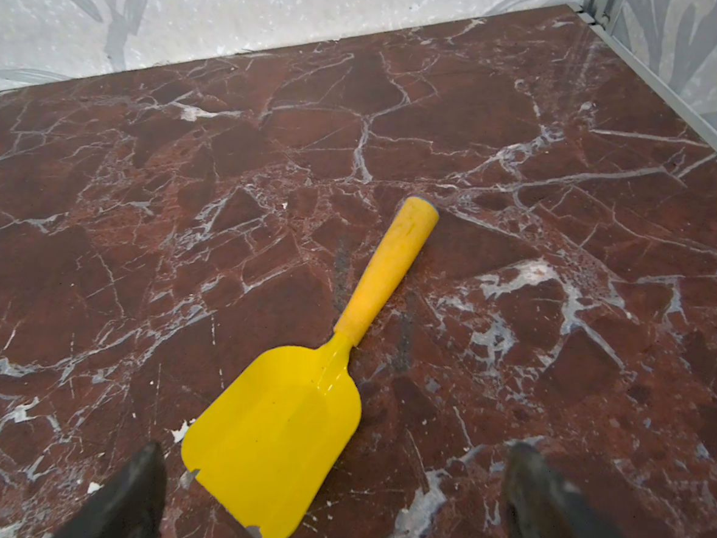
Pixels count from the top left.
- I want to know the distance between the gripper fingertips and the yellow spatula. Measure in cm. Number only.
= 13.5
